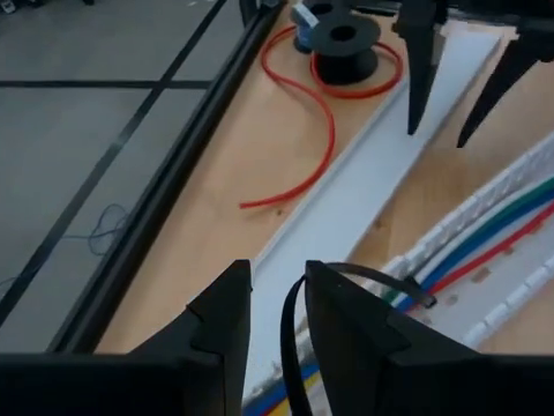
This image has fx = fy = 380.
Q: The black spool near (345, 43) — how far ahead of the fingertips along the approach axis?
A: 28 centimetres
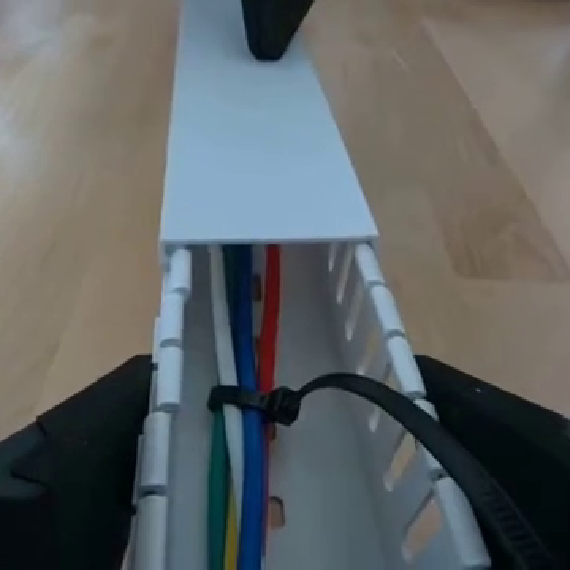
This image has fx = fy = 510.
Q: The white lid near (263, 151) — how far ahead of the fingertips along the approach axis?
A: 5 centimetres
